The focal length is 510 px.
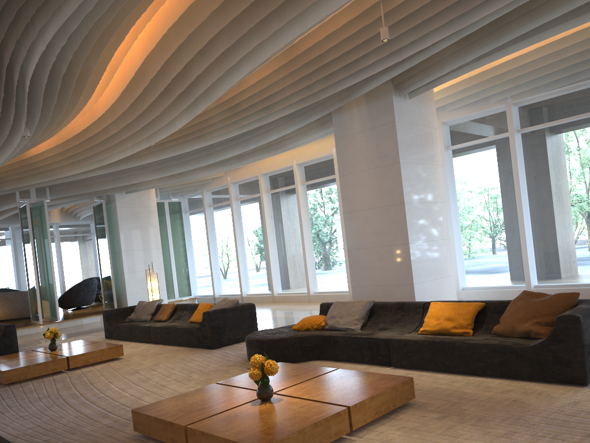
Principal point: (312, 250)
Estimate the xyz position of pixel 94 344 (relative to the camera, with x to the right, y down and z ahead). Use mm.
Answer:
(-3438, 1471, 8040)

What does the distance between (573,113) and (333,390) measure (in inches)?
276

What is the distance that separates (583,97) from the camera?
27.5 feet

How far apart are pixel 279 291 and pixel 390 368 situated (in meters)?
8.82

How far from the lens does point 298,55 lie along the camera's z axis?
6.98m

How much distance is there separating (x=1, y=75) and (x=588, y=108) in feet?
28.0

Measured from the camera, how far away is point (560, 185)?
8719 mm

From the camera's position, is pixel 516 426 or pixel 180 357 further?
pixel 180 357

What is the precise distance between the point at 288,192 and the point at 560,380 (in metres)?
9.98

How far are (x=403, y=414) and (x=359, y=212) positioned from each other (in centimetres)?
491

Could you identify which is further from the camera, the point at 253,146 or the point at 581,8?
the point at 253,146

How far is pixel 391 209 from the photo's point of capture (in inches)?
314

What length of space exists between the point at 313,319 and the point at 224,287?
31.6 ft

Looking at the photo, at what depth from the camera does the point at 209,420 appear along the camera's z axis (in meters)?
3.57

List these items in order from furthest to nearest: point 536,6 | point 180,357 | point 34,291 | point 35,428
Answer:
1. point 34,291
2. point 180,357
3. point 536,6
4. point 35,428

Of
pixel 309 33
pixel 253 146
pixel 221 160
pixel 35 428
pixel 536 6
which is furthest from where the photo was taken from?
pixel 221 160

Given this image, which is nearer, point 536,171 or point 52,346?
point 52,346

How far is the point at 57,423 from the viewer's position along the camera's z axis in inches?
184

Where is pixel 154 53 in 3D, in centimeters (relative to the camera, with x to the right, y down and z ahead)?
(-204, -255, 659)

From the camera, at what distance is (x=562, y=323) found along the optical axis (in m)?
4.09

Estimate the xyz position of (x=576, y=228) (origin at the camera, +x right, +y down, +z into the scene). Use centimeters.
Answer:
(444, -38, 860)

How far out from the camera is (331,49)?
6.63 meters

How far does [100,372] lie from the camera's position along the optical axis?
686 centimetres
